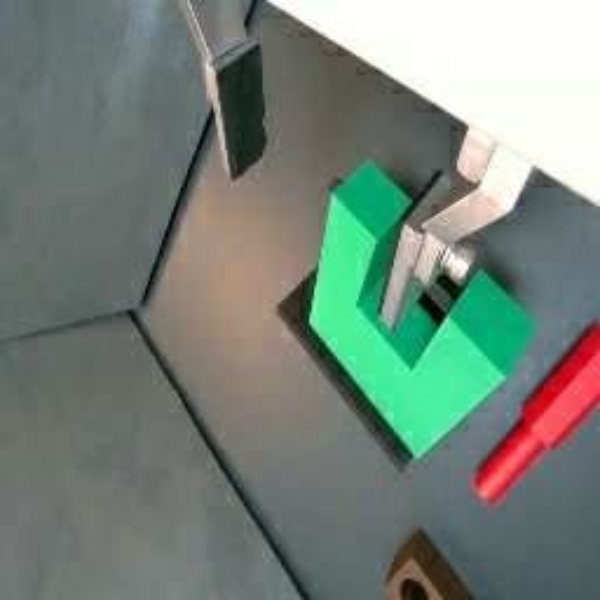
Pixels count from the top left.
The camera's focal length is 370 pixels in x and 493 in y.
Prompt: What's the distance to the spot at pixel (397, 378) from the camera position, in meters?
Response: 0.210 m.

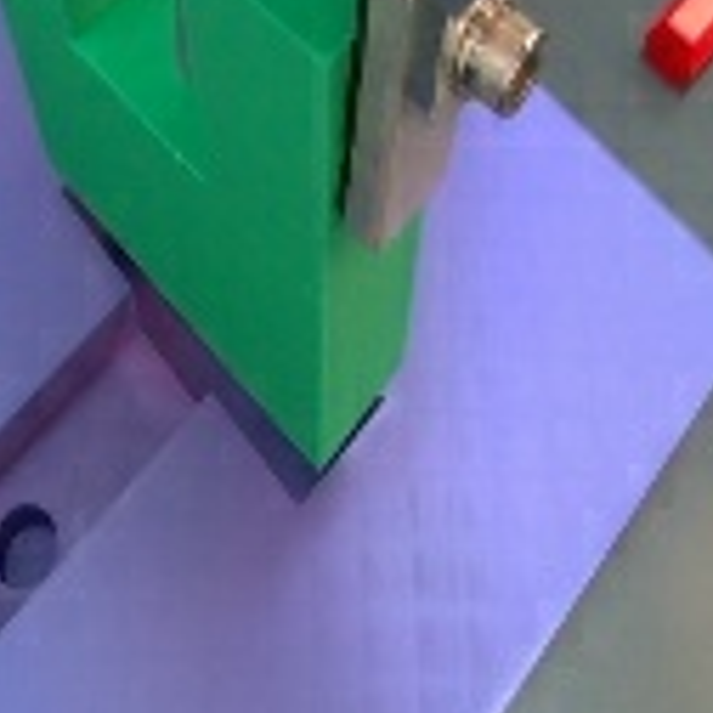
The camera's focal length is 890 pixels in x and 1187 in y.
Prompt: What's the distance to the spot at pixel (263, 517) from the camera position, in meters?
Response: 0.237 m.

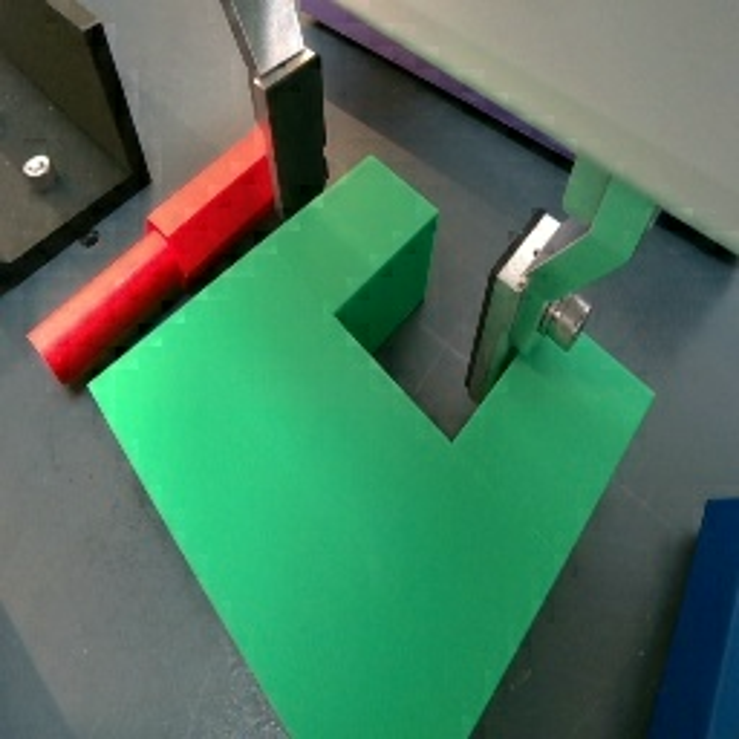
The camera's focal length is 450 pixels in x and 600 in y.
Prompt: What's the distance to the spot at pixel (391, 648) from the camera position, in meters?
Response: 0.088 m.

